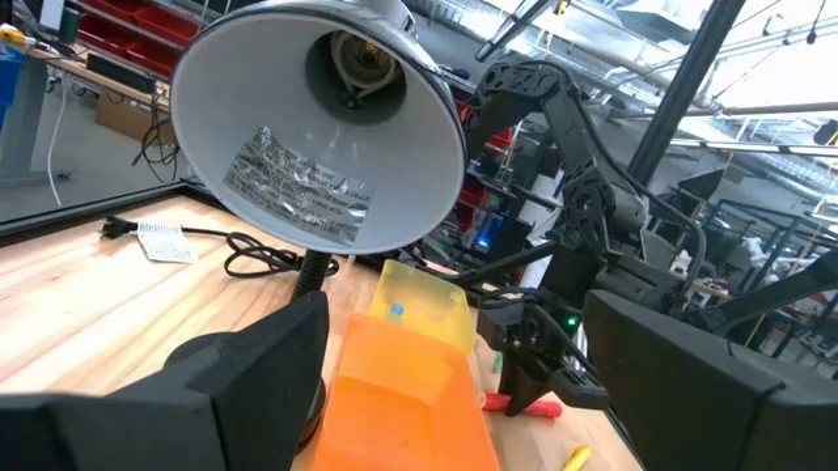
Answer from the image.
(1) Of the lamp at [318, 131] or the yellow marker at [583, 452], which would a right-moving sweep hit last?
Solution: the yellow marker
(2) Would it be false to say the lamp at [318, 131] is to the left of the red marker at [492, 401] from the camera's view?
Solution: no
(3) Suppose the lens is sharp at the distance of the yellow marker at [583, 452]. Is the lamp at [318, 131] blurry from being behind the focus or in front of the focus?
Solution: in front of the focus
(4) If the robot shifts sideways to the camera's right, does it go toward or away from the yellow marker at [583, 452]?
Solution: toward
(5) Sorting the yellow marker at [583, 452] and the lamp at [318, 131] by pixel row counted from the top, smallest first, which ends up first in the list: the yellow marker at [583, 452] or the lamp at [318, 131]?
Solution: the lamp
